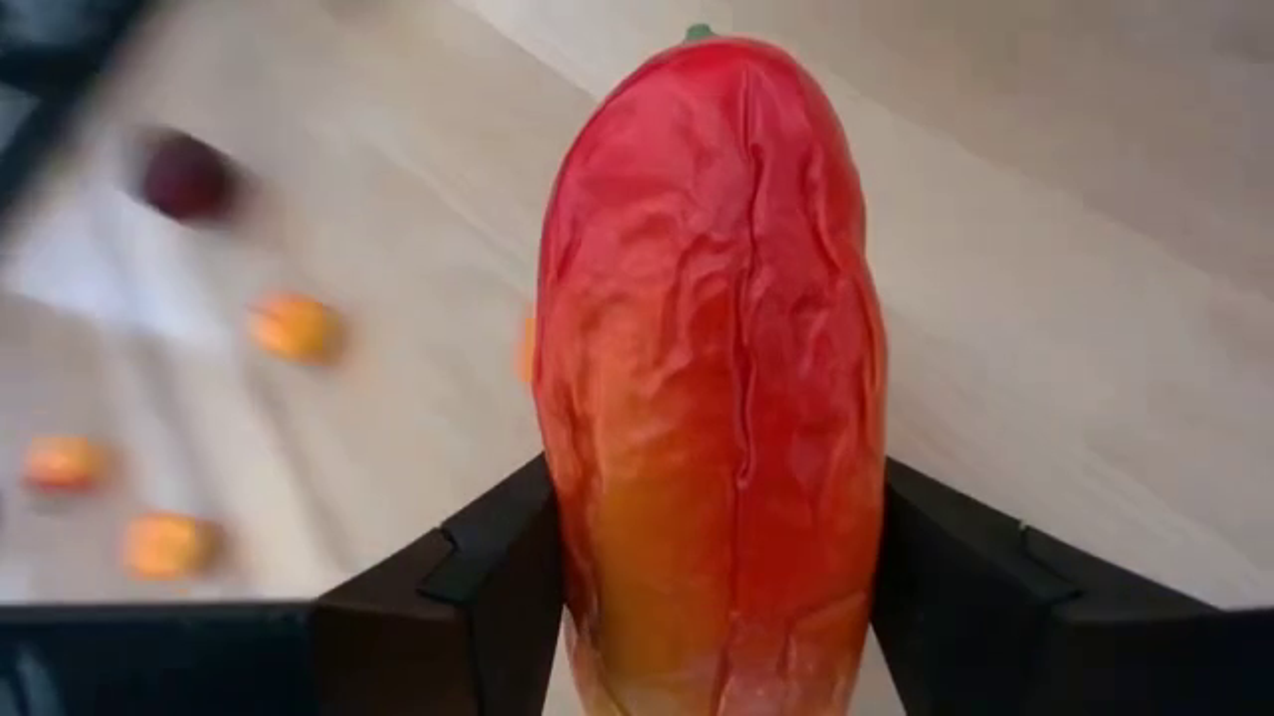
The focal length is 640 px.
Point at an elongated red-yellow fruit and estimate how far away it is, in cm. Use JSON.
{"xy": [709, 335], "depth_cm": 7.5}
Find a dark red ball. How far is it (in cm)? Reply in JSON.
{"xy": [188, 176], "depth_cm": 32.0}
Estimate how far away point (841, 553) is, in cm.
7.8
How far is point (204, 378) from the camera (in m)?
0.324
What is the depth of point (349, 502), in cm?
25.1
